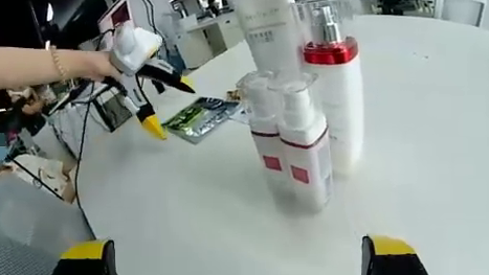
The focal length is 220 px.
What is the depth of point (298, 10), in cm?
13.8
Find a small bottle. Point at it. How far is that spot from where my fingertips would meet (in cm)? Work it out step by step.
Where the fingertips would meet: pixel (256, 233), depth ≈ 12.8 cm
Small bottle: pixel (302, 122), depth ≈ 13.4 cm
Forward = object depth - fingertip depth = 13.4 - 12.8 = 0.6 cm
Right of the fingertips ≈ 2.9 cm
Down from the fingertips ≈ -6.8 cm
Distance = sqrt(forward^2 + right^2 + down^2) = sqrt(0.6^2 + 2.9^2 + (-6.8)^2) = 7.4 cm
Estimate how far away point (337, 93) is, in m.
0.149
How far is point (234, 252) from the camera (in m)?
0.184
